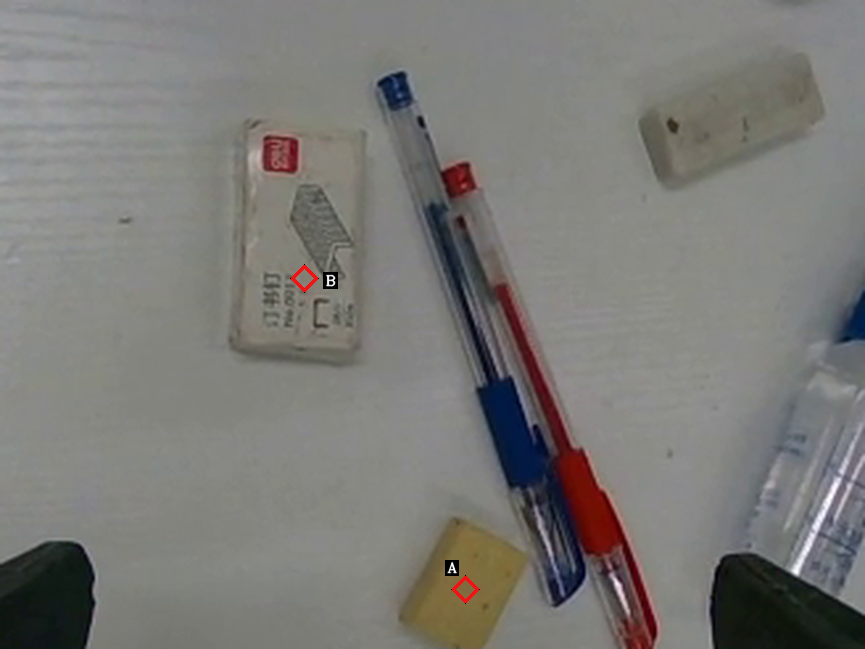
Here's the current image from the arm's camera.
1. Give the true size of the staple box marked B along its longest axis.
approximately 5.4 cm
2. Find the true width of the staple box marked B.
approximately 3.1 cm
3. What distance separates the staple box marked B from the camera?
approximately 25.0 cm
